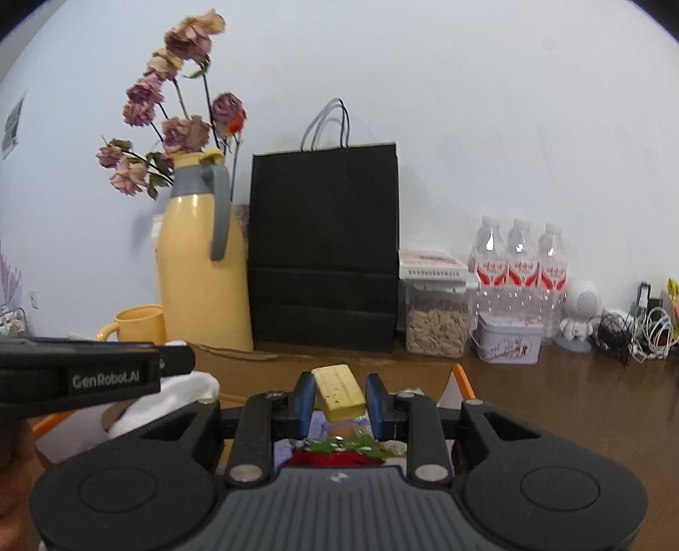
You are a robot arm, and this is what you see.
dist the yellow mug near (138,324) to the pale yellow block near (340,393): 0.41 meters
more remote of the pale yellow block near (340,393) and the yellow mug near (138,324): The yellow mug
